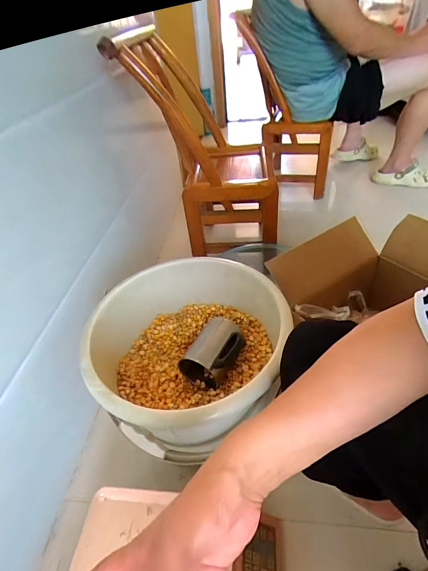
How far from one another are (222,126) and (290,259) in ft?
6.110

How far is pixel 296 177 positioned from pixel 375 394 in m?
1.237

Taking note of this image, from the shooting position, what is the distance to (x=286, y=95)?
1.172 metres

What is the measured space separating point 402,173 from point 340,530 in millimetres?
1328

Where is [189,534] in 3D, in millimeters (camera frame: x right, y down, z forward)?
(-15, 160, 206)

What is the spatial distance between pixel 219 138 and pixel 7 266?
102.4 centimetres

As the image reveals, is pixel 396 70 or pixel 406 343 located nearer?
pixel 406 343

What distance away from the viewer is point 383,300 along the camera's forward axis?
787mm

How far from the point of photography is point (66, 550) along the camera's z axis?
574 mm

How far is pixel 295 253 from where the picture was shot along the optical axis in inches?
24.80

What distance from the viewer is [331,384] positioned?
0.894 ft

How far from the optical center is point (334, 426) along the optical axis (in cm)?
26.2

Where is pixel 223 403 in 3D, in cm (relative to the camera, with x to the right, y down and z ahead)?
(1.3, 15.8, 42.9)

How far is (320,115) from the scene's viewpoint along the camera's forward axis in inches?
45.54

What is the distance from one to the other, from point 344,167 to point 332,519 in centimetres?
149.1

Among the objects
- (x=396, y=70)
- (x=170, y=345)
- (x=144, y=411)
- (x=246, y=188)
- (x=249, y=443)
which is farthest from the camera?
(x=396, y=70)

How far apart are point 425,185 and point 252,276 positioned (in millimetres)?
1224

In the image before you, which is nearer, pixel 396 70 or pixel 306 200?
pixel 396 70

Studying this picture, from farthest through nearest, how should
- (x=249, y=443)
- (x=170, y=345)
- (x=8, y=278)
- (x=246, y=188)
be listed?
1. (x=8, y=278)
2. (x=246, y=188)
3. (x=170, y=345)
4. (x=249, y=443)

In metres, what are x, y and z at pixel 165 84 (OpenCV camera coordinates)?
(-0.148, -0.611, 0.972)

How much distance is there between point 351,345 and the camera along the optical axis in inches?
11.47

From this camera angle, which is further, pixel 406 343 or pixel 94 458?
pixel 94 458

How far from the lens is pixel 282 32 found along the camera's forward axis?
1033 mm
